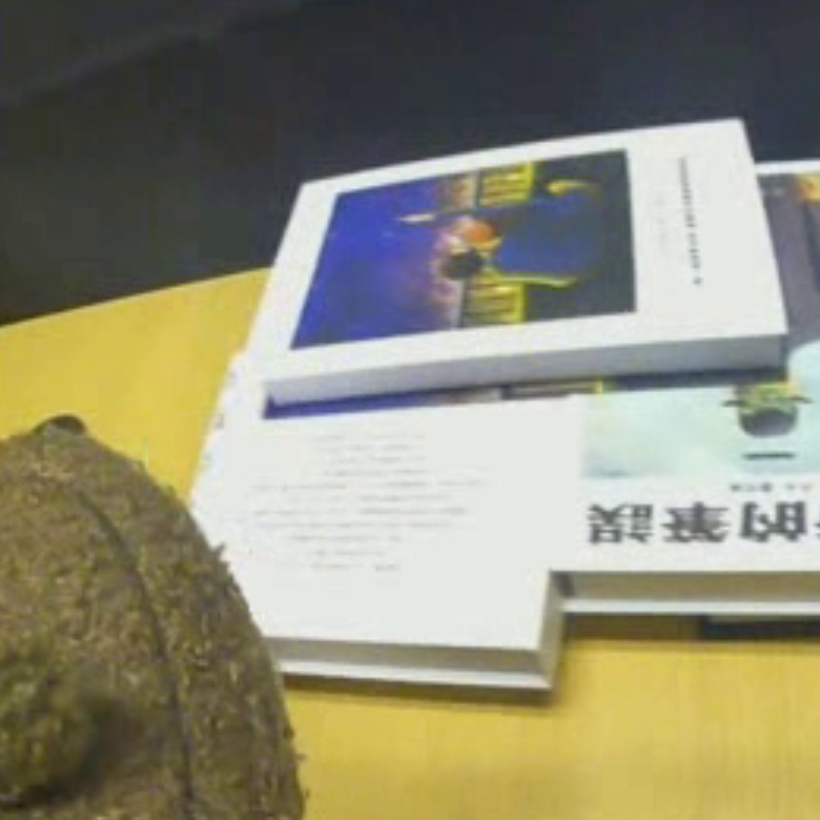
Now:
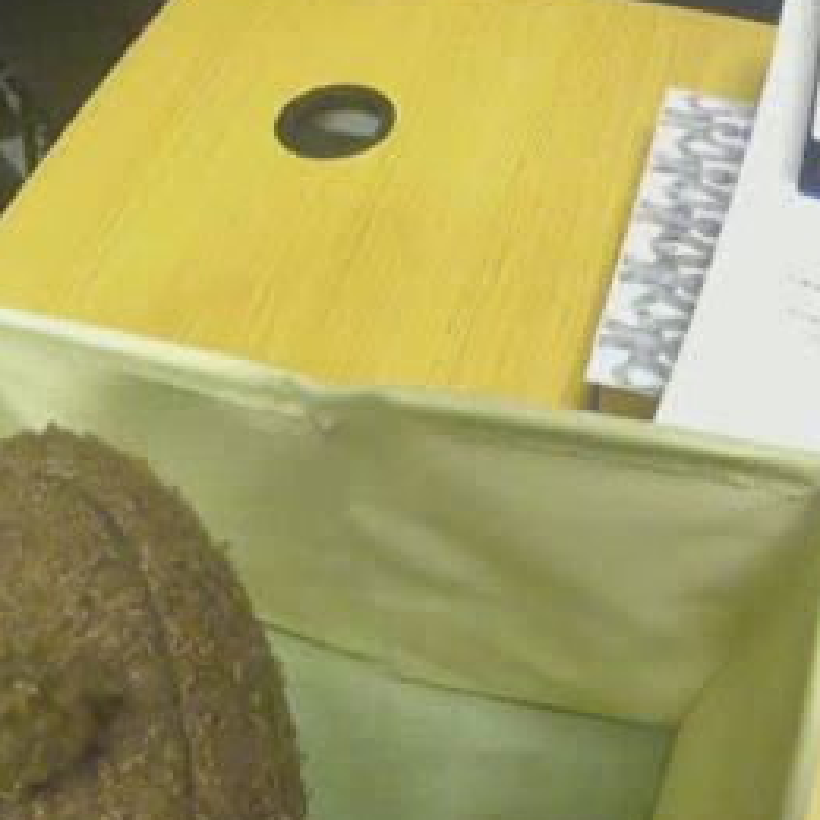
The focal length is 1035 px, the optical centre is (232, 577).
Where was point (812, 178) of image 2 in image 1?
[270, 405]
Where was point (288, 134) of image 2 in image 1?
hidden
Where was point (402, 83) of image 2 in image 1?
[86, 401]
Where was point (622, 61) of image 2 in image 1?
[232, 334]
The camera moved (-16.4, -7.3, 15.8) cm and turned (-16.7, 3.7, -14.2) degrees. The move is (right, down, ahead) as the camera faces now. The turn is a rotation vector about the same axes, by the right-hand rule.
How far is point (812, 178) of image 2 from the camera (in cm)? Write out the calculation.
Same point in image 1: (270, 405)
Lens distortion: too large to triangulate
Depth by eye ≈ 28.1 cm
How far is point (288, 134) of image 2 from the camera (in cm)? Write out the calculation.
Same point in image 1: hidden, so can't triangulate
Depth by eye ≈ 45.8 cm
